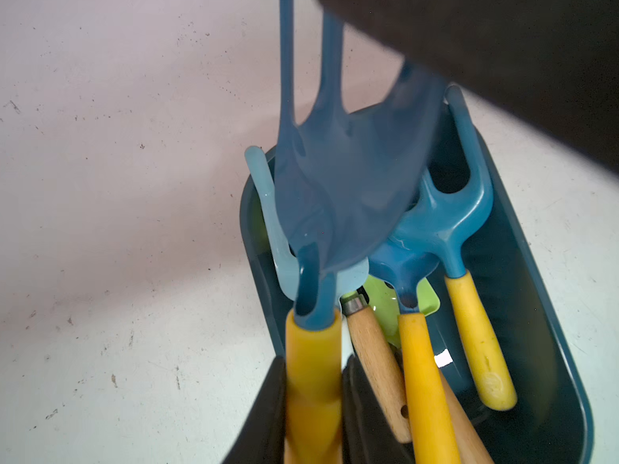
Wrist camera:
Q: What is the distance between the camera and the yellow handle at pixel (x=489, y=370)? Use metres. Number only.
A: 0.19
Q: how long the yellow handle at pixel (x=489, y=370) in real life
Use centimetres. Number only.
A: 10
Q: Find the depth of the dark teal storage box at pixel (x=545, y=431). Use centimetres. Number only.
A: 18
